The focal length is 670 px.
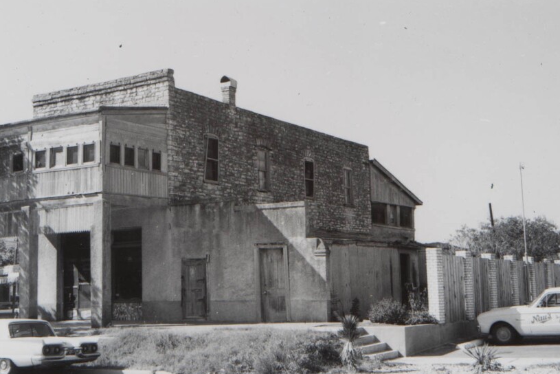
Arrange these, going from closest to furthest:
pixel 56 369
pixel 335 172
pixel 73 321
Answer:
pixel 56 369, pixel 73 321, pixel 335 172

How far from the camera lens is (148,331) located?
657 inches

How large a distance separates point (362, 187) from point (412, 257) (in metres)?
7.61

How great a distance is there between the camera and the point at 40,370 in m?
14.9

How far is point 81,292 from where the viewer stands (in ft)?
80.1

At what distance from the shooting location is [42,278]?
960 inches

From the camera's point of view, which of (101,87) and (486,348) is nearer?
(486,348)

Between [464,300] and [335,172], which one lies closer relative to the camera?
[464,300]

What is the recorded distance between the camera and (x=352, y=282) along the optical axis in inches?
832

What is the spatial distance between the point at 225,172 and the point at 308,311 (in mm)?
7377

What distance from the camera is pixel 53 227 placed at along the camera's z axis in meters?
20.9

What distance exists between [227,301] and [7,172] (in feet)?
27.6

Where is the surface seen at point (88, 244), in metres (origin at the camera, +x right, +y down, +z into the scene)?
(-6.99, 2.09, 24.39)

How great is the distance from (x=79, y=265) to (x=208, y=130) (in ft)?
22.5

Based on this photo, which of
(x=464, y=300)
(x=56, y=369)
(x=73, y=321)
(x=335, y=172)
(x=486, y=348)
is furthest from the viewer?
(x=335, y=172)

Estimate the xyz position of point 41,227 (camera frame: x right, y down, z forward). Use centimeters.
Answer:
(-753, 129, 2113)

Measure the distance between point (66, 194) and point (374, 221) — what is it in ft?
59.8

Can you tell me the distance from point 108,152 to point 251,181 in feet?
24.0

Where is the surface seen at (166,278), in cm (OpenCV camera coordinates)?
(-374, 303, 2209)

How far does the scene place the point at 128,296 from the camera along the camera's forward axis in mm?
23568

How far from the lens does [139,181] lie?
70.2 ft

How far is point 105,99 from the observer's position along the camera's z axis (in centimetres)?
2501
